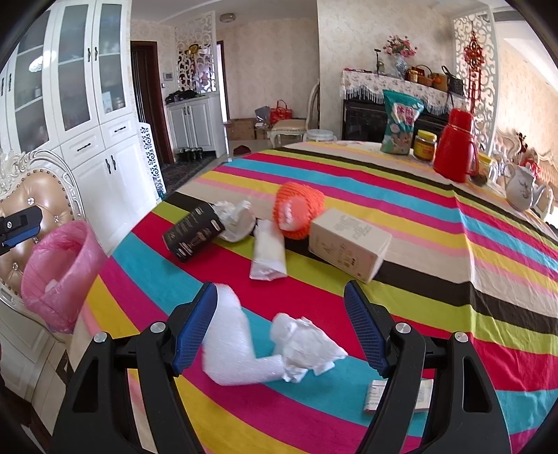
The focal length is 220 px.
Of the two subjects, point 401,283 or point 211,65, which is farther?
point 211,65

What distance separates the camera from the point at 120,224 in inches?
57.09

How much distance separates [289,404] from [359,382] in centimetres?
6.9

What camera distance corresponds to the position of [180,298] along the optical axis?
0.794ft

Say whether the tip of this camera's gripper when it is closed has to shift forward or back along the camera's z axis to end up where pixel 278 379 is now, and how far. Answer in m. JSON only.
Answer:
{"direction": "forward", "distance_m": 0.025}

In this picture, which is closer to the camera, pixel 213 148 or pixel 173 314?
pixel 173 314

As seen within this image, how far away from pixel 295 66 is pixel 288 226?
3993 mm

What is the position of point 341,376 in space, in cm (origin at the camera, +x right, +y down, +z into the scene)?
(5.8, 13.8, 16.5)

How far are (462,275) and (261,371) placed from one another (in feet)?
1.021

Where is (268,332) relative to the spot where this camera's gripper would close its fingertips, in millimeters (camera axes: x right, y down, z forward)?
(-14, 70, 79)

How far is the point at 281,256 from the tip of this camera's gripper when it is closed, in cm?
14.4

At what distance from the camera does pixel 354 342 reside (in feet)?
0.634

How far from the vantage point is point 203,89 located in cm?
265.0

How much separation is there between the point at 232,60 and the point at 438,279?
453.0cm

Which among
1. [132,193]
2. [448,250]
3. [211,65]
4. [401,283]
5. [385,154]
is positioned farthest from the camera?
[211,65]

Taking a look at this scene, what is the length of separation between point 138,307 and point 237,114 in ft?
14.359

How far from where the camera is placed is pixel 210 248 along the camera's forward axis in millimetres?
317

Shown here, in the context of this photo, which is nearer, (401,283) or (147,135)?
(401,283)

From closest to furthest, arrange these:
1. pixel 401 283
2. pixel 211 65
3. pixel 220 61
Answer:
pixel 401 283 < pixel 211 65 < pixel 220 61

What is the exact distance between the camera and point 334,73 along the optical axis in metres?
1.995

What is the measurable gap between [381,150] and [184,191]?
667 millimetres

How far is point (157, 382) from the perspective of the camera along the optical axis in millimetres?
45

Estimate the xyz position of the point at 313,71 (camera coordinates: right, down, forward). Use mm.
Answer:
(566, -2801, 3000)

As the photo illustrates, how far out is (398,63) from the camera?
1571mm

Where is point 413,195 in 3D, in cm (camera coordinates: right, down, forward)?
(31.1, -8.4, 43.2)

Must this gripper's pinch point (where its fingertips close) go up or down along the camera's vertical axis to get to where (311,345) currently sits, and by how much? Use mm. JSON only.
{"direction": "down", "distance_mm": 53}

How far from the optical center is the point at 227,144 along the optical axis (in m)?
3.580
